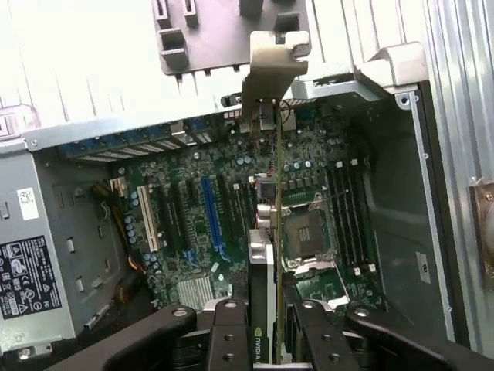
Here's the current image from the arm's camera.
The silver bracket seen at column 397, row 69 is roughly 4.1 cm across.
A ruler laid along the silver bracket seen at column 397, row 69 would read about 5.8 cm.
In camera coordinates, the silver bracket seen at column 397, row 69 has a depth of 25.5 cm.
